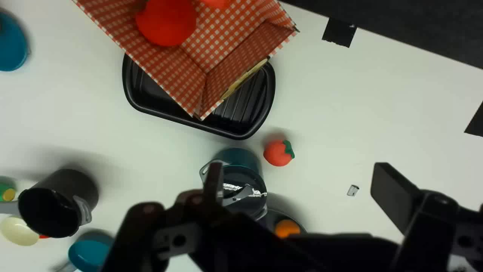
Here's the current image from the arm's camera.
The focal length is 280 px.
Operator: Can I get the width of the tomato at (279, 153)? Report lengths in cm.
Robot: 5.4
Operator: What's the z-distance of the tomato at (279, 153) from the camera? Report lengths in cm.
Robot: 50.6
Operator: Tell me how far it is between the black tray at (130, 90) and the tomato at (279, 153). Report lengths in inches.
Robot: 11.2
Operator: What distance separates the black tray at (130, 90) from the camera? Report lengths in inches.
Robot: 18.9
